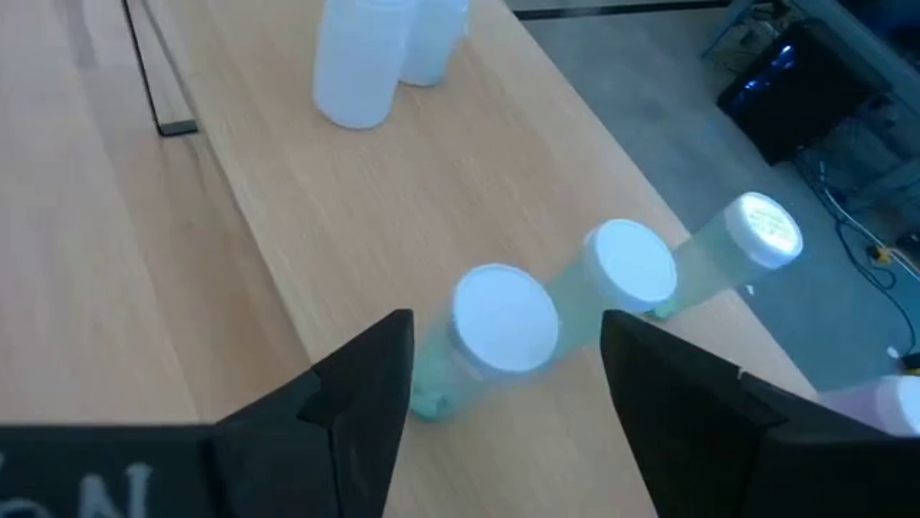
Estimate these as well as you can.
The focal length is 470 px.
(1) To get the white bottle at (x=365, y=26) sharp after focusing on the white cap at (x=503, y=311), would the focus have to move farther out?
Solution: yes
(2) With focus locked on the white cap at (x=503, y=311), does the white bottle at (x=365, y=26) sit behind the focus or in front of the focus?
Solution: behind the focus
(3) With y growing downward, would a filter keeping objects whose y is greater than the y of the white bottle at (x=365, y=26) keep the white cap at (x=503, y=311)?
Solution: yes
